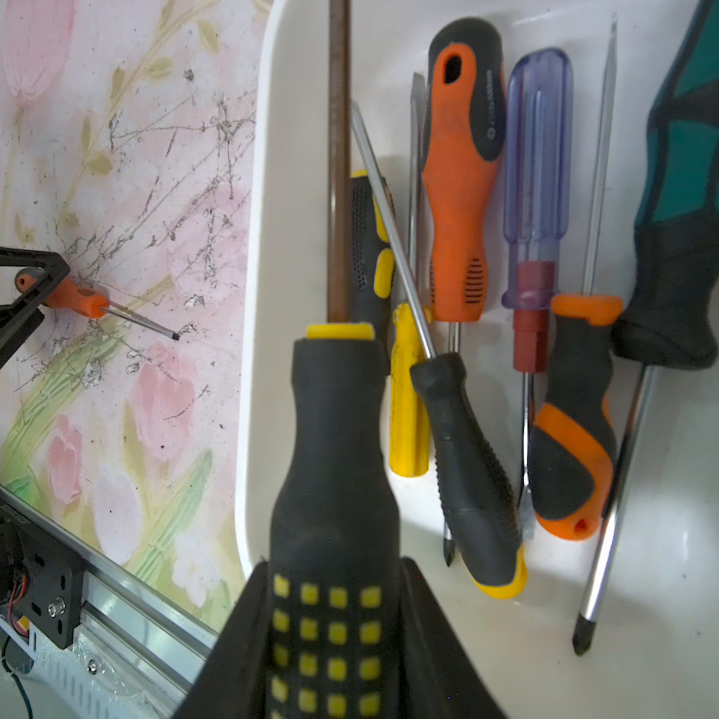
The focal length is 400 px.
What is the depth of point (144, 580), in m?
0.286
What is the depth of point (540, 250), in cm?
14.5
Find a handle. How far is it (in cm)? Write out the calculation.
Pixel: (465, 121)
Opposite edges: (423, 167), (498, 172)
Size in pixels = √((498 - 423)² + (172 - 167)²) = 75 px
Physical size ≈ 2.7 cm
Distance from the camera = focal length · physical size / size in pixels = 400 · 2.7 / 75 = 14.4 cm
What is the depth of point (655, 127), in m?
0.123
